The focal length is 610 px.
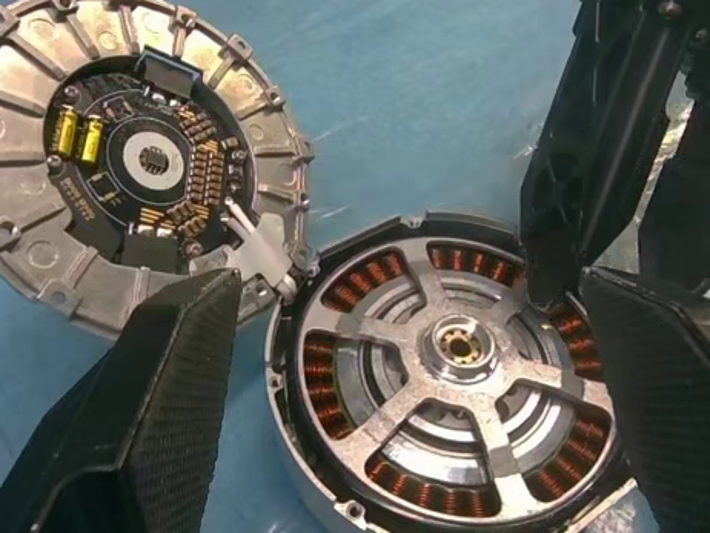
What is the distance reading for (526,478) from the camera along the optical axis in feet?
0.463

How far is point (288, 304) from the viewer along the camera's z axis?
0.160 meters

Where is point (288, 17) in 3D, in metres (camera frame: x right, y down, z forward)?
(-0.036, -0.134, 0.317)

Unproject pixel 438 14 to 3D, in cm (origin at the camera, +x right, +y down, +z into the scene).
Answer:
(4.7, -14.0, 32.8)

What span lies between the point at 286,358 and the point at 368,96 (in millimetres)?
164

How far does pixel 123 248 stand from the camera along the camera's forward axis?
14.1 cm

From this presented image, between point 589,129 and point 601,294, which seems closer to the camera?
point 601,294

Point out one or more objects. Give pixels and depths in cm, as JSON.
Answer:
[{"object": "rotor", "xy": [466, 374], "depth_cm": 14.9}]

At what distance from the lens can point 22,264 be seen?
0.120 m

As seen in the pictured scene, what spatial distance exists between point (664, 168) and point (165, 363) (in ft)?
0.520

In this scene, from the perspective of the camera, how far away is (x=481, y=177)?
0.820 feet

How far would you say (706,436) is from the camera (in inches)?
2.80

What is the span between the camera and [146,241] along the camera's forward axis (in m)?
0.144

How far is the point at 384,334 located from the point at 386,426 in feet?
0.080

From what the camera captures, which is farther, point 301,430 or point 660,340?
point 301,430

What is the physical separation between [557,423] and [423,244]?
2.30 inches

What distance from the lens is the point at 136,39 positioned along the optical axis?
14.2cm

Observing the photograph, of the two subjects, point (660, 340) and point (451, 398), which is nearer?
point (660, 340)
